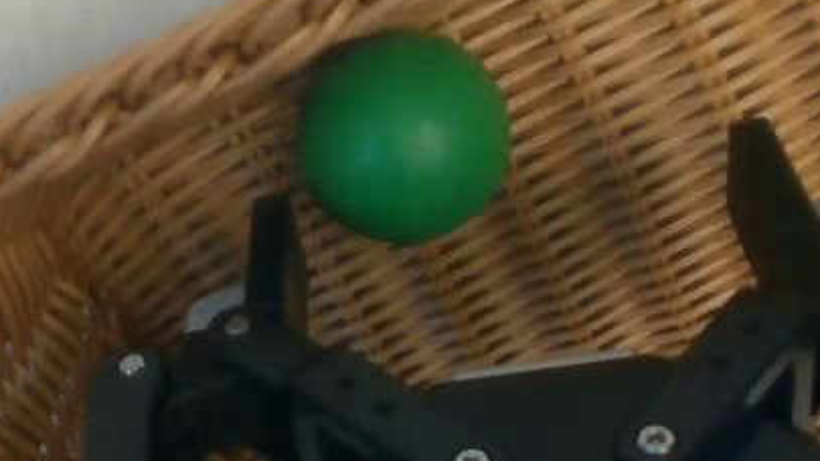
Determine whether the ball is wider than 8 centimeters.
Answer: no
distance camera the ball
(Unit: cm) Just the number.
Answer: 23.7
